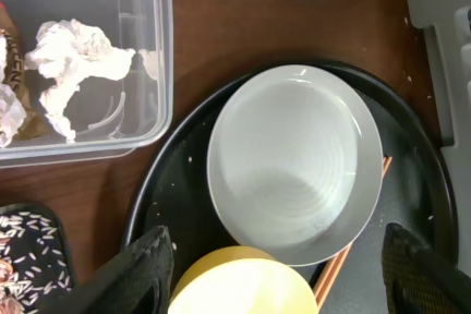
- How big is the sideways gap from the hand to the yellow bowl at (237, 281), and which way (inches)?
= 1.2 left
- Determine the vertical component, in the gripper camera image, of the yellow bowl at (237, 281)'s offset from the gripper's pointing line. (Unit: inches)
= 6.0 down
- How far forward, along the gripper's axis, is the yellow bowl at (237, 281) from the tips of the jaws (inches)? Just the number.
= 4.4
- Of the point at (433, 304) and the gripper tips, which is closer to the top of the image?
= the gripper tips
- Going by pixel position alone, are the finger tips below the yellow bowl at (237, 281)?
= no
